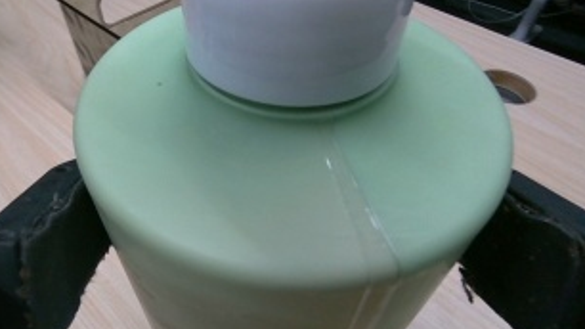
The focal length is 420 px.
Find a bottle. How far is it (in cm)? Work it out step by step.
Pixel: (291, 125)
Edge pixels: (77, 153), (511, 153)
Apparent size = 511 - 77 = 434 px
Physical size ~ 7.0 cm
Depth = focal length * physical size / apparent size = 420 * 7.0 / 434 = 6.8 cm
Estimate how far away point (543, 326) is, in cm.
6.8
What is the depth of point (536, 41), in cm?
148.3
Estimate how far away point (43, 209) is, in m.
0.070
